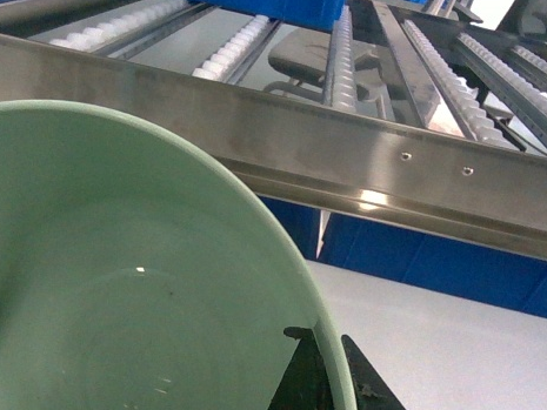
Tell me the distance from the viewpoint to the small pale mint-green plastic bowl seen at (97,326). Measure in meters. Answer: ~0.12 m
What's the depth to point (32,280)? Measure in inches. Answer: ~5 in
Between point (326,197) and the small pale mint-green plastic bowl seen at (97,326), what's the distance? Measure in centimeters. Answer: ~35 cm
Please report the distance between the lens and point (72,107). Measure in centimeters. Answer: ~8 cm
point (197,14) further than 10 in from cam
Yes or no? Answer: Yes
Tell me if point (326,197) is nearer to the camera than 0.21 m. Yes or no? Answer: No
